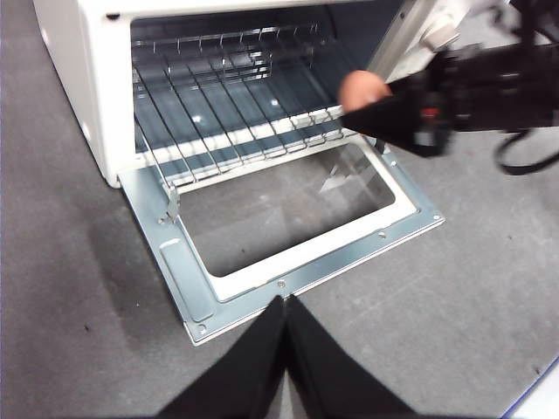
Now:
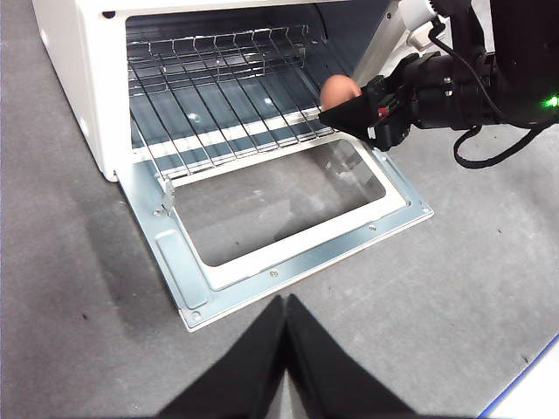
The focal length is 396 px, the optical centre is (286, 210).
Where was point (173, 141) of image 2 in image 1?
[178, 146]
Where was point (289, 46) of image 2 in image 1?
[297, 46]
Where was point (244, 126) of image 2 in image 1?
[251, 129]
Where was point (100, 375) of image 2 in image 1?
[102, 390]
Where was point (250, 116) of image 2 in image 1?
[256, 119]
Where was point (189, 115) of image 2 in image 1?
[195, 118]
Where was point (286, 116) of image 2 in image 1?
[293, 119]
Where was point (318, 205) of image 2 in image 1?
[325, 211]
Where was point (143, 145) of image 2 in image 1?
[147, 149]
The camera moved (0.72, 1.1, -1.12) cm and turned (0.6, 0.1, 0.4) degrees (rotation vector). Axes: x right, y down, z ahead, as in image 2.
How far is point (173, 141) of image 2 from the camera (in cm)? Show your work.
In image 1: (178, 146)
Lens distortion: small
With the camera's turn undone = (178, 146) rotated by (-0.6, -0.1, -0.4) degrees = (177, 151)
Disparity in y = 151 - 141 = 10 px
Pixels from centre = 151 - 210 = -59 px
Depth = (focal length * move down - pixels from centre * move ahead) / disparity = (396 * 1.1 - (-59) * (-1.12)) / 10 = (435.6 - 66.08) / 10 = 369.52 / 10 = 37.0 cm
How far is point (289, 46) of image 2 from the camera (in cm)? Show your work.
In image 1: (297, 46)
Lens distortion: small
With the camera's turn undone = (297, 46) rotated by (-0.6, -0.1, -0.4) degrees = (295, 51)
Disparity in x = 295 - 289 = 6 px, too small to triangulate
Depth ≈ 54.9 cm
